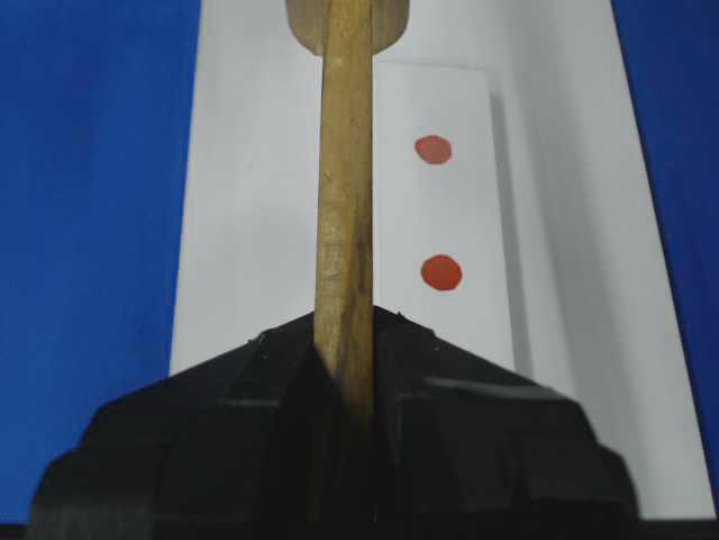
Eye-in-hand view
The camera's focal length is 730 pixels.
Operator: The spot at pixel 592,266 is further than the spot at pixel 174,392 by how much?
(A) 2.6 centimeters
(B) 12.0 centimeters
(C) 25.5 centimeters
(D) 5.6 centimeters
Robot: (C)
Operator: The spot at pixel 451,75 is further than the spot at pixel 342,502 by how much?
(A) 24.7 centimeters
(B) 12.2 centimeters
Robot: (A)
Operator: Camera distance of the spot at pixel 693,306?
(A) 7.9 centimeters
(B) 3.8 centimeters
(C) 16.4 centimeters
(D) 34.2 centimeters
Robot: (D)
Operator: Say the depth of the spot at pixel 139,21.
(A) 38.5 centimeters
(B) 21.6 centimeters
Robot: (A)
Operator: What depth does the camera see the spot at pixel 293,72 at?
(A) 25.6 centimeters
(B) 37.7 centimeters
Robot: (B)
